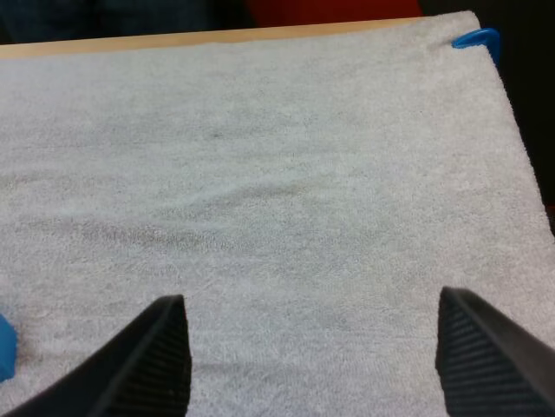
Operator: Point (272,347) from the blue cube at pixel (4,347), distance?
Robot: 7.7 inches.
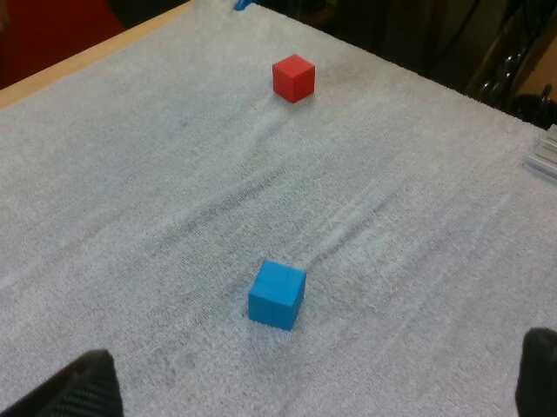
Operator: The red cube at pixel (293,77) from the blue cube at pixel (277,294), distance?
Robot: 11.5 inches.
